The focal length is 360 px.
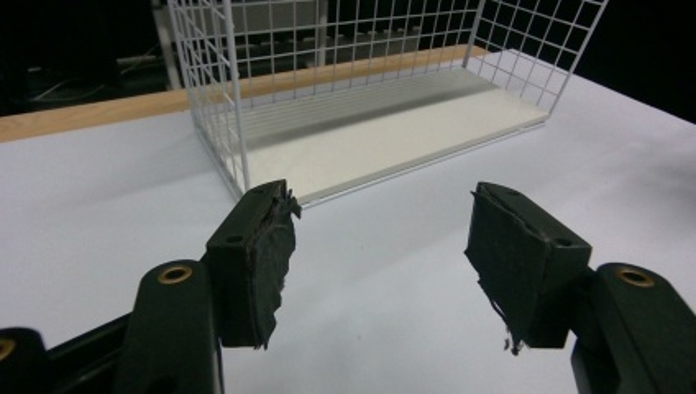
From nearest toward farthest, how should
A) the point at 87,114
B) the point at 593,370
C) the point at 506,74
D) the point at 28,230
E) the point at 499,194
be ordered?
the point at 593,370 < the point at 499,194 < the point at 28,230 < the point at 87,114 < the point at 506,74

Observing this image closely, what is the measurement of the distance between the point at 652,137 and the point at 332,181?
0.432 m

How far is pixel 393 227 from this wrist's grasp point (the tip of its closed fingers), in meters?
0.188

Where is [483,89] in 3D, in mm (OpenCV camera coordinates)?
(184, -147, 485)

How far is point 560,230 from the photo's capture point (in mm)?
77

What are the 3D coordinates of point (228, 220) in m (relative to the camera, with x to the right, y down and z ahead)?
(-0.028, 0.005, 0.083)

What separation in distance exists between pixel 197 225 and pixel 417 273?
0.173 meters

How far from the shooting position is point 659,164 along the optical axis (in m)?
0.405

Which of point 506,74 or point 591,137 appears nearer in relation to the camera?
point 591,137

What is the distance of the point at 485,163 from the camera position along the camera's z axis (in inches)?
14.78

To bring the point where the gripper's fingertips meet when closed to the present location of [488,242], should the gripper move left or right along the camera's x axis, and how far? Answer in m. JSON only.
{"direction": "right", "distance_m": 0.027}

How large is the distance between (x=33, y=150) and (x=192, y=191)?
0.169m

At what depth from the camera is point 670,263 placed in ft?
0.960

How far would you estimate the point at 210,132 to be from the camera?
1.170 ft

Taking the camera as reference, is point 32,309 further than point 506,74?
No

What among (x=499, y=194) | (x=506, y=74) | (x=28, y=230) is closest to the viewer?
(x=499, y=194)

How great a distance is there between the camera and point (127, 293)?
231mm

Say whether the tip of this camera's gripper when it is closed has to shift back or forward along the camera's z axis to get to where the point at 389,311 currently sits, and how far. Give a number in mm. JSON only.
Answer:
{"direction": "forward", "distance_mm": 126}

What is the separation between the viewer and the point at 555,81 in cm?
56.2

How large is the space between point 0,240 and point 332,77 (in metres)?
0.363

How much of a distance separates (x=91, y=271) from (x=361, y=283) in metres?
0.185

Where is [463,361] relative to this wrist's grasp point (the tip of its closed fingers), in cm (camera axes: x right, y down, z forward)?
(6.1, 9.9, 10.5)

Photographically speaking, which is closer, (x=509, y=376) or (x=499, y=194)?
(x=499, y=194)

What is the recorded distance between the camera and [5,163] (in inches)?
12.43

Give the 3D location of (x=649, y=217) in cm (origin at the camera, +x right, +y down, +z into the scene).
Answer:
(28.4, 1.9, 33.4)

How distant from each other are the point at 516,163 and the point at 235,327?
0.372 metres

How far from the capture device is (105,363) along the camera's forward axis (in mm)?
61
